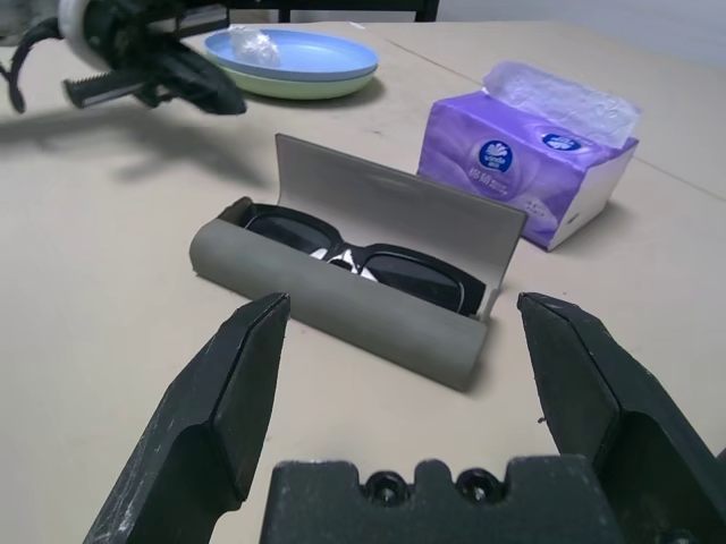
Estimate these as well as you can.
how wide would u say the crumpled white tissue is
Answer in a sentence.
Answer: Measured across, the crumpled white tissue comes to 3.2 centimeters.
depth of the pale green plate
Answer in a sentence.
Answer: The camera is separated from the pale green plate by 43.5 centimeters.
